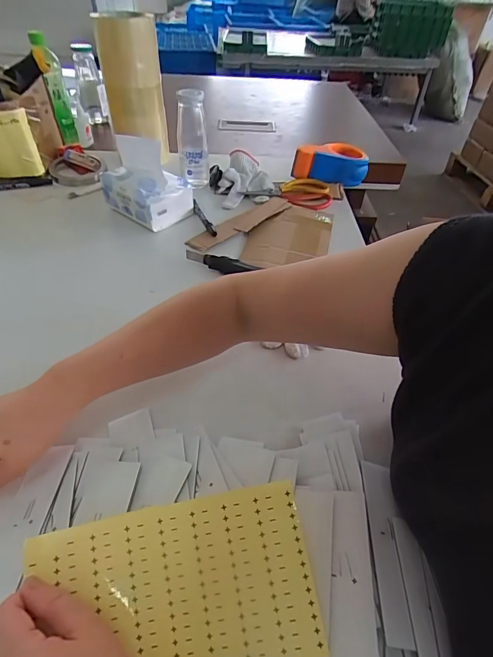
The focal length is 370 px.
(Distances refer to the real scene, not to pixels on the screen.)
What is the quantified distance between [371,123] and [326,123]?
14.0cm

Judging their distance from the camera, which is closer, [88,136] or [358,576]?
[358,576]

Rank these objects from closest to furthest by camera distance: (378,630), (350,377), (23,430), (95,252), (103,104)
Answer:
(378,630) < (23,430) < (350,377) < (95,252) < (103,104)

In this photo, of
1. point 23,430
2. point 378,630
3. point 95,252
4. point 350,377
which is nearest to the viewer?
point 378,630

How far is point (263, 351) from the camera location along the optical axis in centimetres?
47.4

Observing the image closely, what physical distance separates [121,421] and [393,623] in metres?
0.29

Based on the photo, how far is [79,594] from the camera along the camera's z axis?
0.26 meters

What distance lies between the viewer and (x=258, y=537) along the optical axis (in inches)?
10.73

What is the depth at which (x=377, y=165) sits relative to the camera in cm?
90.6

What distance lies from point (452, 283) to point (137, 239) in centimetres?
52.7

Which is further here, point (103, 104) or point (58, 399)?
point (103, 104)

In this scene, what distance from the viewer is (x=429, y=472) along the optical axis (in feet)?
0.87

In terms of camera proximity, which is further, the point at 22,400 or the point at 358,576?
the point at 22,400

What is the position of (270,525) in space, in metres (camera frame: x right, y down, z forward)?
(0.018, 0.148, 0.275)

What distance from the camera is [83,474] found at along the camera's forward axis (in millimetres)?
338

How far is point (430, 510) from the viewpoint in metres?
0.26

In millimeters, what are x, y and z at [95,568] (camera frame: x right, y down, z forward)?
(-111, 176, 267)

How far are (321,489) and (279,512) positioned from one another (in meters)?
0.06

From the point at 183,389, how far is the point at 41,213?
49.6 cm

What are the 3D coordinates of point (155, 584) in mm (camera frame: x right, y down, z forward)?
(-67, 189, 268)

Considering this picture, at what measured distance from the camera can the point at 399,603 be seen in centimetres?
26.8

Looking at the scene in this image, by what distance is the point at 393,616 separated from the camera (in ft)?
0.86

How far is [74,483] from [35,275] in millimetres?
372
